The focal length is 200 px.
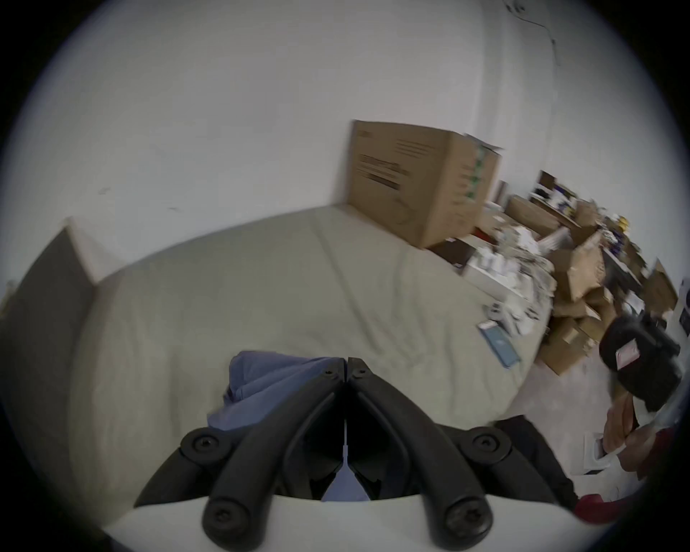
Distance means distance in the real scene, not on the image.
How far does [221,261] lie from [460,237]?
1.115m

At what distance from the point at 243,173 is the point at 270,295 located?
61.7 centimetres

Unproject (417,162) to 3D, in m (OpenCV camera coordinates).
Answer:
(0.282, -0.443, 0.681)

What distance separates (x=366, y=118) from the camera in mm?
911

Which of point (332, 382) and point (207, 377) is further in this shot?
point (207, 377)

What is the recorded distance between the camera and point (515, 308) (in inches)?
20.69

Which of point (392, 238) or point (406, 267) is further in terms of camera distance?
point (392, 238)

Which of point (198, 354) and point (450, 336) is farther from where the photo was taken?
point (450, 336)

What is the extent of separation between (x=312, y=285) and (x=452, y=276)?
20.07 inches

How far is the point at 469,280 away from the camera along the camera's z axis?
66.5 cm

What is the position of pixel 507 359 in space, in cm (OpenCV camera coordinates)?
(44.9, 22.9, 41.9)

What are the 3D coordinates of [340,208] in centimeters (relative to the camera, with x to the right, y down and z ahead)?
(-2.5, -38.8, 112.0)

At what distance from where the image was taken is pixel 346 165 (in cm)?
104.6

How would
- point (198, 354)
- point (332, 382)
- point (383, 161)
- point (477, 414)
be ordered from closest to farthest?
1. point (332, 382)
2. point (477, 414)
3. point (198, 354)
4. point (383, 161)

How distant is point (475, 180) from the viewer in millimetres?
736

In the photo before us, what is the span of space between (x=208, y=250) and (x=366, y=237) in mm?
678

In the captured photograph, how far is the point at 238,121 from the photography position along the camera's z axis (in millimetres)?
623

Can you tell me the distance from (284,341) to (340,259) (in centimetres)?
36.8

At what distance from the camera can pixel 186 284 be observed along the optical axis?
565 millimetres

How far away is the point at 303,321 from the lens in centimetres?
50.0

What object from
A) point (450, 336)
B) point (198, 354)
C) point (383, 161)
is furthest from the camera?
point (383, 161)

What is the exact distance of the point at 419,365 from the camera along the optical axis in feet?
1.383

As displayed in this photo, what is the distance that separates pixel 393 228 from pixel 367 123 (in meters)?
0.546
